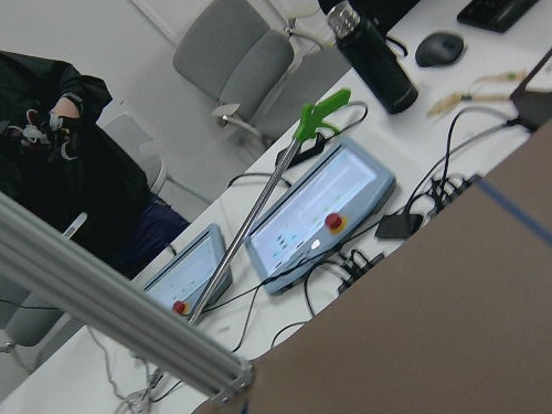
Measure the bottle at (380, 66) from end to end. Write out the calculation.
Actual size ≈ 23.5 cm
Endpoints: (333, 6), (410, 105)
Size in the image = √((410 − 333)² + (105 − 6)²) = 125 px
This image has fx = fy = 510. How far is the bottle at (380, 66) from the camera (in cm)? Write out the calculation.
Depth = focal length × actual size ÷ size in the image = 510 × 23.5 ÷ 125 = 95.9 cm
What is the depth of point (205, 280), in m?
1.083
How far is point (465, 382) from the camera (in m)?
0.488
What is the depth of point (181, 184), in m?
2.173
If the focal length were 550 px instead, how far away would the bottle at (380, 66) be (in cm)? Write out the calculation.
Depth = focal length × actual size ÷ size in the image = 550 × 23.5 ÷ 125 = 103.4 cm
